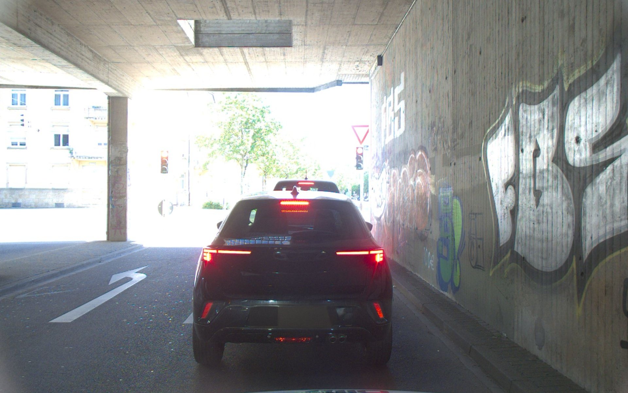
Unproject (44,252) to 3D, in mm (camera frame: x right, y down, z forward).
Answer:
(-6968, 1426, 13396)

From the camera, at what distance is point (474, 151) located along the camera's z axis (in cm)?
669

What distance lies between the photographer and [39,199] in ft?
153

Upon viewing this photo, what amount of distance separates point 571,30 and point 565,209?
139 cm

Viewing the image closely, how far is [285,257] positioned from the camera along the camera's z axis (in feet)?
14.2

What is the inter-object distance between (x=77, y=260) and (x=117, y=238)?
13.8ft

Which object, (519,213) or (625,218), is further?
(519,213)

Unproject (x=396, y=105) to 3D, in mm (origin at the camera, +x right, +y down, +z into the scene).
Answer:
(1730, -1861, 11746)

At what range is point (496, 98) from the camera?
588 centimetres

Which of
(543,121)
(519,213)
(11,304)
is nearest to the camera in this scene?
(543,121)

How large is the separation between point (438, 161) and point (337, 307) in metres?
4.55

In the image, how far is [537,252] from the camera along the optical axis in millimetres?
4892

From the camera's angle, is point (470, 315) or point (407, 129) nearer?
point (470, 315)

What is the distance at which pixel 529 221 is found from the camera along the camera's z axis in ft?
16.8

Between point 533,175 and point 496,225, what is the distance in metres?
1.08

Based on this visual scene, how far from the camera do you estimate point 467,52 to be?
692cm

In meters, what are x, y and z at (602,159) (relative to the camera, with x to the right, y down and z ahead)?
(2.07, -0.24, 3.86)

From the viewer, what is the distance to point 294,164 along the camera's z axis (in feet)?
251

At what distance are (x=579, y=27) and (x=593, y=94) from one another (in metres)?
0.58

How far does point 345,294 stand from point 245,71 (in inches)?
461

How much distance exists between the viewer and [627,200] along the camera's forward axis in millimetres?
3566

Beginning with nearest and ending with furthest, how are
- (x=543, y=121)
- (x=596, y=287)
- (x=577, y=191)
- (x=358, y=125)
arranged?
(x=596, y=287) → (x=577, y=191) → (x=543, y=121) → (x=358, y=125)

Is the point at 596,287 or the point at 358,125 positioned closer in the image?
the point at 596,287
